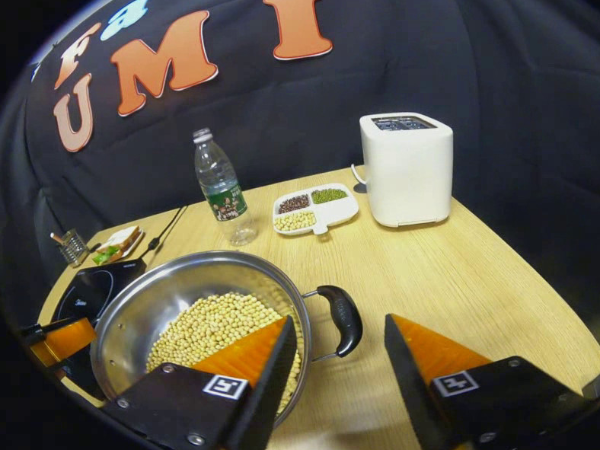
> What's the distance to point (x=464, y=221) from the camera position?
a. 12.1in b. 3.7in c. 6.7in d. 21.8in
a
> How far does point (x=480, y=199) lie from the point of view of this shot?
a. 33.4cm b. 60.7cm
b
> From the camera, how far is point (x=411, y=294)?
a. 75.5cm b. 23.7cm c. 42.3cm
b
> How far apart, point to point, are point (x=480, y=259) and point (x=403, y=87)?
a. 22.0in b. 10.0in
a
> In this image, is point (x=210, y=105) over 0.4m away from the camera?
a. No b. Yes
b
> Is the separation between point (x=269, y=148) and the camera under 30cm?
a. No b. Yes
a
